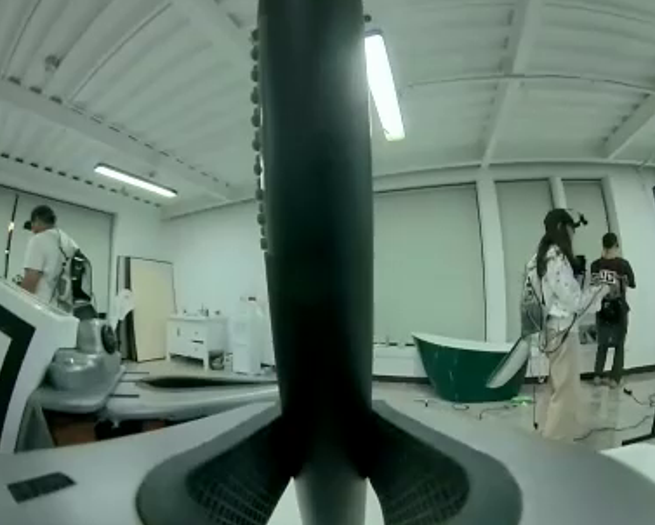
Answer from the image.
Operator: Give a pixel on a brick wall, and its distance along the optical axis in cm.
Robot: There isn't a brick wall in this view.
Operator: Which of the surface at (x=463, y=65) or the surface at (x=447, y=209) is the shorter distance from the camera?
Robot: The surface at (x=463, y=65)
Operator: Find a green tub. Give the pixel, then the depth in cm.
Robot: (x=469, y=358), 274 cm
